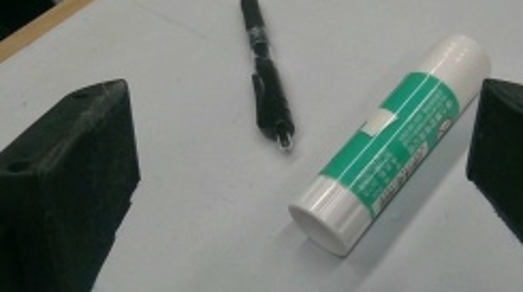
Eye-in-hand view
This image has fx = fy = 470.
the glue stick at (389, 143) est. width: 2.5 centimeters.
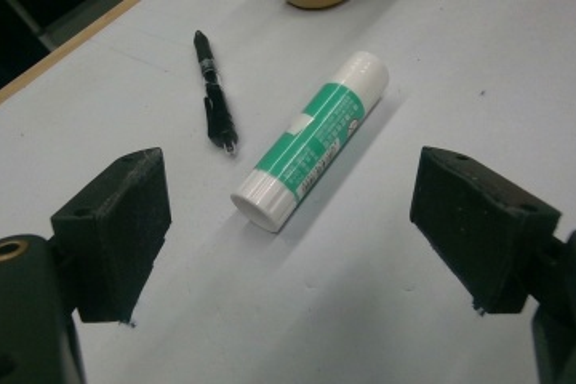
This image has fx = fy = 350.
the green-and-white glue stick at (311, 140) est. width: 2.5 centimeters.
